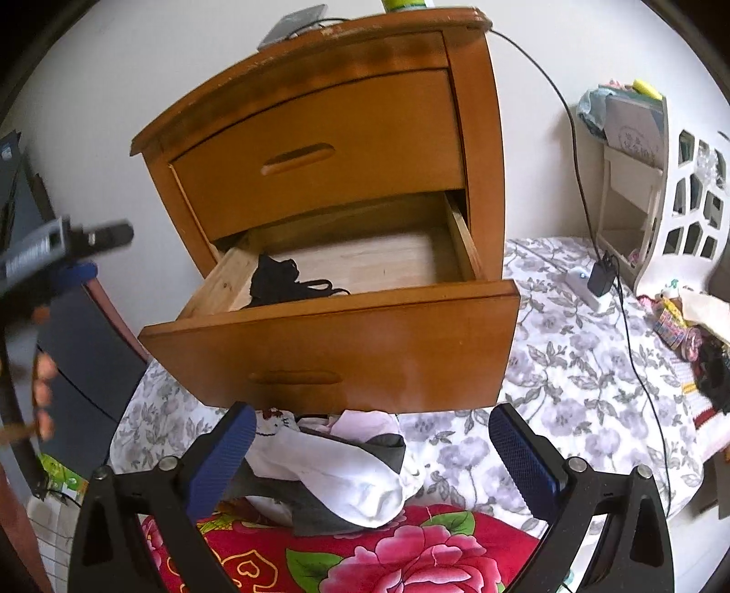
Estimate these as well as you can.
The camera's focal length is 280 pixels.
* **measured depth of the floral grey sheet at 580,365:** 367 millimeters
* **camera distance difference the surface at 225,385 vs the red flowered cloth at 388,557:** 128 millimeters
* **spatial distance the floral grey sheet at 580,365 to the red flowered cloth at 388,557:** 411 millimeters
* **range the surface at 470,414 to the surface at 251,301:** 368 millimeters
* **closer to viewer the surface at 216,465 vs the surface at 470,414:** The surface at 216,465
